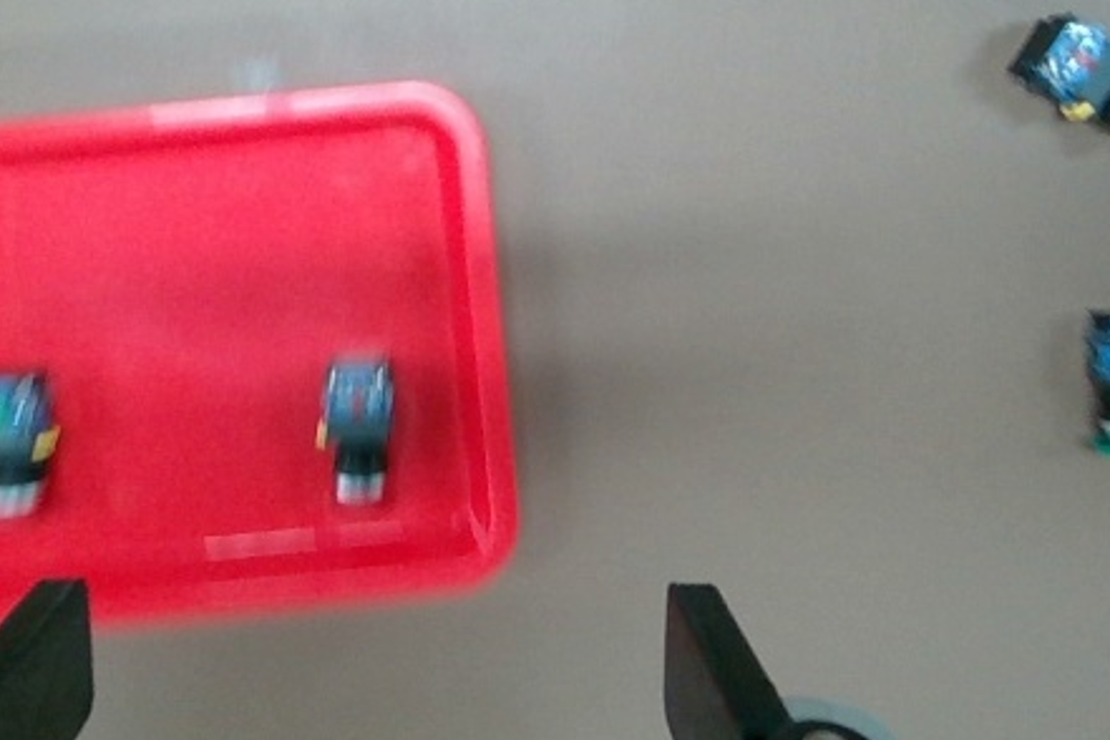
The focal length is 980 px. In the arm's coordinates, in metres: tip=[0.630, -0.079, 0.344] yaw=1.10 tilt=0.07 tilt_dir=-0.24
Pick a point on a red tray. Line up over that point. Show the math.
Red tray: pixel (157, 250)
Spot straight below the gripper: (412, 249)
Offset right in the picture ~ -0.132 m
Offset up in the picture ~ 0.002 m
Picture right, in the arm's axes = (cos(yaw), sin(yaw)) = (cos(1.10), sin(1.10)) = (0.454, 0.891)
Picture up, in the arm's axes = (-sin(yaw), cos(yaw)) = (-0.891, 0.454)
Move = offset right * picture right + offset up * picture up = -0.132 * (0.454, 0.891) + 0.002 * (-0.891, 0.454) = (-0.062, -0.117) m
Goal = tip + move = (0.630, -0.079) + (-0.062, -0.117) = (0.568, -0.196) m
Length of the move = sqrt((-0.062)**2 + (-0.117)**2) = 0.132 m
Lined up already (within 0.02 m)? 0.132 >= 0.02, so no
